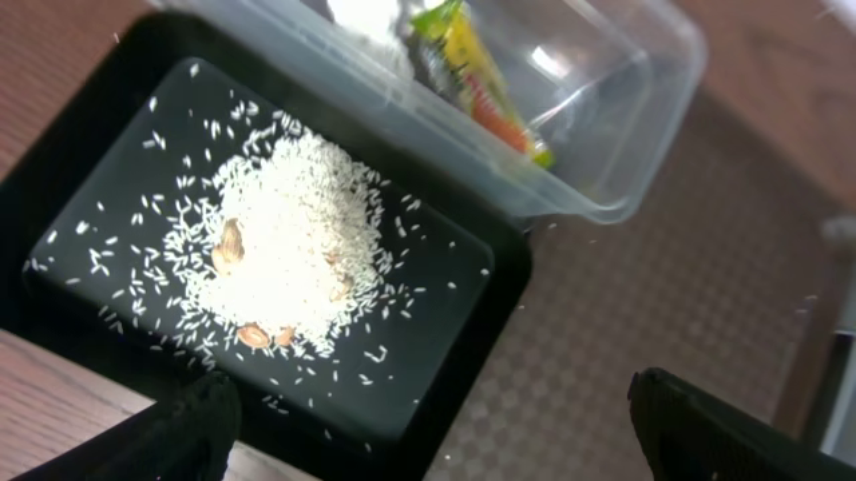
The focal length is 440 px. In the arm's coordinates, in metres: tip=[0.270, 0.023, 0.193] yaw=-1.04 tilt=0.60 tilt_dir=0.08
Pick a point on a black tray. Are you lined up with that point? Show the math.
Black tray: pixel (51, 191)
Going straight down, the gripper lands at: (343, 314)
Gap right in the picture ~ -0.164 m
Gap up in the picture ~ 0.071 m
Picture right, in the arm's axes = (cos(yaw), sin(yaw)) = (cos(-1.04), sin(-1.04)) = (0.506, -0.862)
Picture up, in the arm's axes = (-sin(yaw), cos(yaw)) = (0.862, 0.506)
Move = gap right * picture right + gap up * picture up = -0.164 * (0.506, -0.862) + 0.071 * (0.862, 0.506) = (-0.022, 0.177) m
Goal = tip + move = (0.270, 0.023) + (-0.022, 0.177) = (0.248, 0.200) m
Length of the move = sqrt((-0.022)**2 + 0.177**2) = 0.178 m
Lined up (within 0.02 m)? 0.178 >= 0.02, so no
